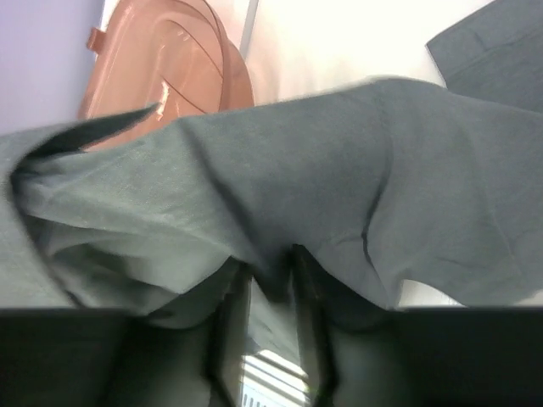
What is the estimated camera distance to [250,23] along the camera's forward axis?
0.51 m

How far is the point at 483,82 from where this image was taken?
33.5 cm

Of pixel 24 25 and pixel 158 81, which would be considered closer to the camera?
pixel 158 81

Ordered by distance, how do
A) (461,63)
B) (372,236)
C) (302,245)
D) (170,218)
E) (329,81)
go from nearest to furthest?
(170,218) → (302,245) → (372,236) → (461,63) → (329,81)

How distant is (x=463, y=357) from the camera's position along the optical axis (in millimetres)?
32

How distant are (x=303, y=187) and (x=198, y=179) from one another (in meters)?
0.05

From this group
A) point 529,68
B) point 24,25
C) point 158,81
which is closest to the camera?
point 529,68

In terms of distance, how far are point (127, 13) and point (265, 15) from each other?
0.22 metres

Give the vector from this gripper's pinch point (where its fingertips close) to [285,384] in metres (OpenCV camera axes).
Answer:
(0.015, 0.209, 0.276)

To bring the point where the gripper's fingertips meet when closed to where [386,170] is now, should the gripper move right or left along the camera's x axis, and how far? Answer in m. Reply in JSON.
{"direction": "right", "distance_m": 0.058}

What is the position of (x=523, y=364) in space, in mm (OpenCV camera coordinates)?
(24, 15, 31)

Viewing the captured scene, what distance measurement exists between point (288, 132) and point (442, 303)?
289mm

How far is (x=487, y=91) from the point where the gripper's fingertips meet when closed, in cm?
31.4

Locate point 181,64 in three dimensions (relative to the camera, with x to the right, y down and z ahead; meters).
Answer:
(-0.158, -0.242, 0.561)

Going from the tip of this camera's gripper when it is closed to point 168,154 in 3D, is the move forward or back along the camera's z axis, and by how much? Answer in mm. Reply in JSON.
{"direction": "back", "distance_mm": 26}

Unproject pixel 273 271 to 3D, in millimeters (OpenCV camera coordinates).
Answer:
(-1, 26, 135)

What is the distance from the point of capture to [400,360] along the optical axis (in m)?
0.03

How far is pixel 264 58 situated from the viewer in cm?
49.1

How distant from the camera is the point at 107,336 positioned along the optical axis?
1.30 inches

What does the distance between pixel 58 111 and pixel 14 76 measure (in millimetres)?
101

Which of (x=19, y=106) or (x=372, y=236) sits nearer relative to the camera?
(x=372, y=236)

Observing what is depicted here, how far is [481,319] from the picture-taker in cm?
3.4

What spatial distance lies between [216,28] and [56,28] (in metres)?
0.58

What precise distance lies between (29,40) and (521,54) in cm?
87.9

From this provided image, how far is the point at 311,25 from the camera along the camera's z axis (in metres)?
0.45

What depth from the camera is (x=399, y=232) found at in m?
0.20

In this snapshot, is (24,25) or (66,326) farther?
(24,25)
